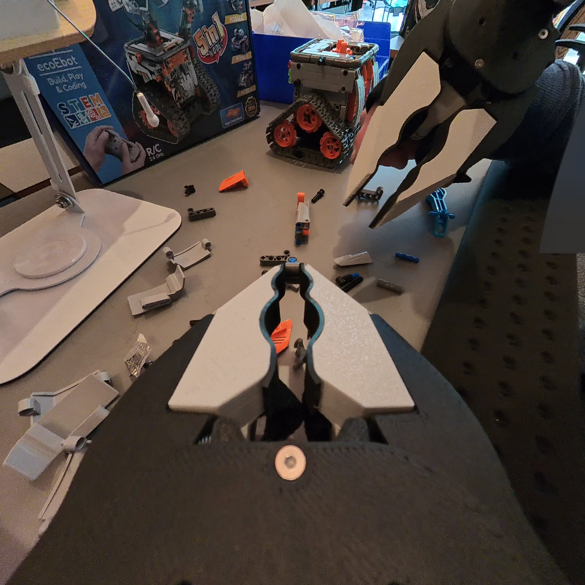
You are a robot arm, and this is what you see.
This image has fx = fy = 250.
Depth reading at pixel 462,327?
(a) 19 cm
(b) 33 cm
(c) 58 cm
a
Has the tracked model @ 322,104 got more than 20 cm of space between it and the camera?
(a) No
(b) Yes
b
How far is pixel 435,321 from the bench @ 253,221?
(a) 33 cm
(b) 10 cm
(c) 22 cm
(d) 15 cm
c
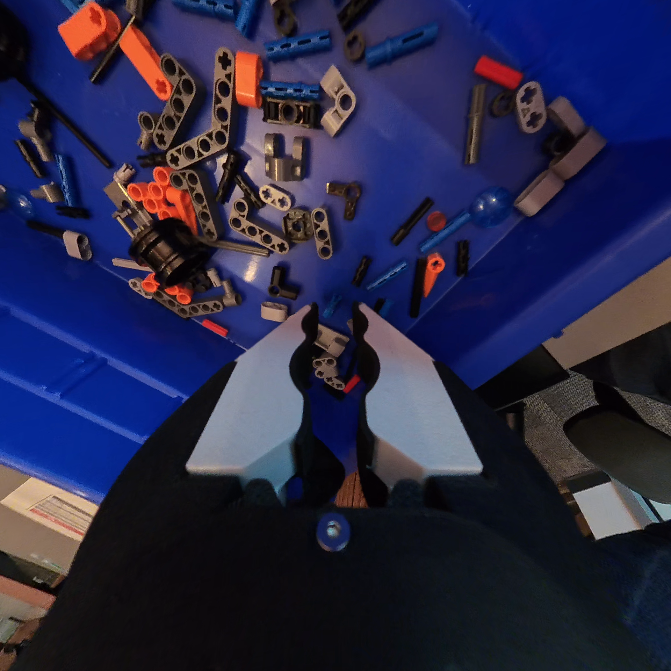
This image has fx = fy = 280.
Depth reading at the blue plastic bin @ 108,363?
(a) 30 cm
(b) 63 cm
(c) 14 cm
c
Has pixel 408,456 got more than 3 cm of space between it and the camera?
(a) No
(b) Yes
b
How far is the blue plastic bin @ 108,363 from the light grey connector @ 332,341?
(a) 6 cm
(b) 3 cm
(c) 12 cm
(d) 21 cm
c
